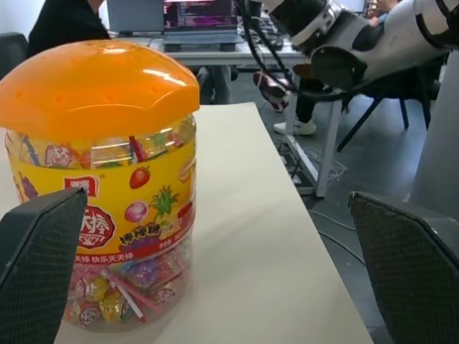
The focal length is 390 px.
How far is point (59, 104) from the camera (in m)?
0.208
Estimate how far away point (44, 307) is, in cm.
7.2
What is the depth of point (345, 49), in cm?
40.9
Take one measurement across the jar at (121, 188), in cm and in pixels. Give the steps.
Actual size ≈ 20.6 cm
Endpoints: (79, 43), (159, 316)
Apparent size = √((159 − 79)² + (316 − 43)²) = 284 px
